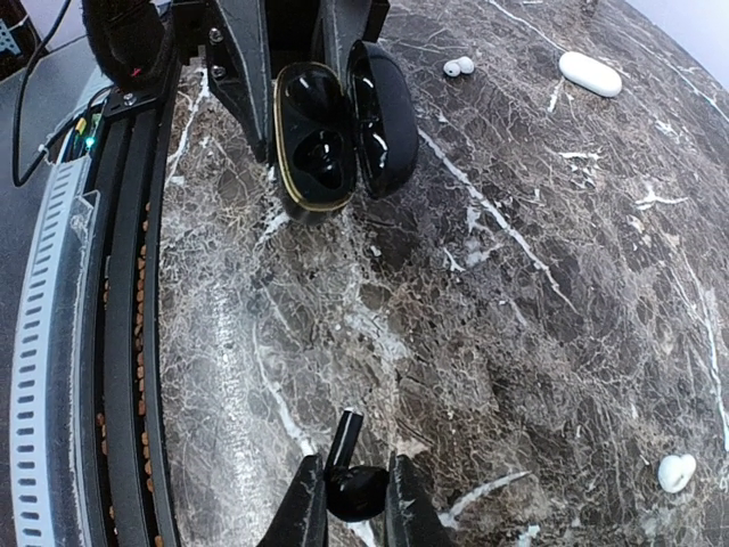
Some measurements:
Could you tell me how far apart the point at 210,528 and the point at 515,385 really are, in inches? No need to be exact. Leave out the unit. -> 7
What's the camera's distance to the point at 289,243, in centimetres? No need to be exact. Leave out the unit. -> 23
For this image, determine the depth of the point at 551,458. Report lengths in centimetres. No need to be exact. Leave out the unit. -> 17
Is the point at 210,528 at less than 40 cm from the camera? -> Yes
